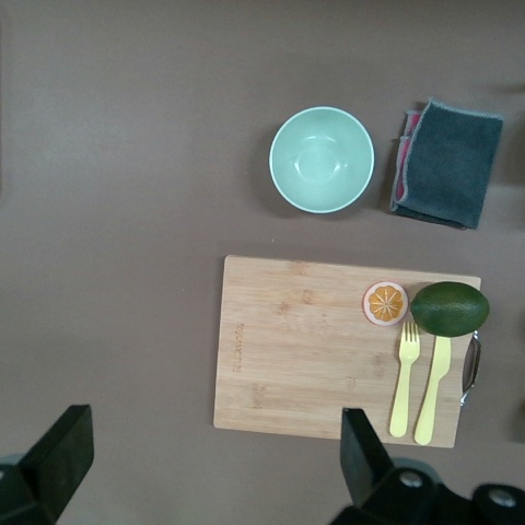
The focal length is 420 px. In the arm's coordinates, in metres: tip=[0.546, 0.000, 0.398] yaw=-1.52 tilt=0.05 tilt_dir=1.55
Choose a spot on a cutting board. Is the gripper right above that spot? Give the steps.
Cutting board: at (303, 356)
Spot straight below the gripper: (252, 276)
Gap right in the picture ≈ 0.067 m
Gap up in the picture ≈ -0.109 m
Picture right, in the arm's axes = (cos(yaw), sin(yaw)) = (cos(-1.52), sin(-1.52)) = (0.051, -0.999)
Picture up, in the arm's axes = (-sin(yaw), cos(yaw)) = (0.999, 0.051)
Move = gap right · picture right + gap up · picture up = 0.067 · (0.051, -0.999) + (-0.109) · (0.999, 0.051) = (-0.105, -0.072) m
Target = tip + move = (0.546, 0.000) + (-0.105, -0.072) = (0.441, -0.072) m
Distance to move = √((-0.105)² + (-0.072)²) = 0.127 m
Lined up (within 0.02 m)? 0.127 ≥ 0.02, so no
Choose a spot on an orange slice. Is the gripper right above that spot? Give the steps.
Orange slice: at (385, 301)
Spot straight below the gripper: (252, 276)
Gap right in the picture ≈ 0.171 m
Gap up in the picture ≈ -0.034 m
Picture right, in the arm's axes = (cos(yaw), sin(yaw)) = (cos(-1.52), sin(-1.52)) = (0.051, -0.999)
Picture up, in the arm's axes = (-sin(yaw), cos(yaw)) = (0.999, 0.051)
Move = gap right · picture right + gap up · picture up = 0.171 · (0.051, -0.999) + (-0.034) · (0.999, 0.051) = (-0.025, -0.173) m
Target = tip + move = (0.546, 0.000) + (-0.025, -0.173) = (0.521, -0.173) m
Distance to move = √((-0.025)² + (-0.173)²) = 0.175 m
Lined up (within 0.02 m)? 0.175 ≥ 0.02, so no
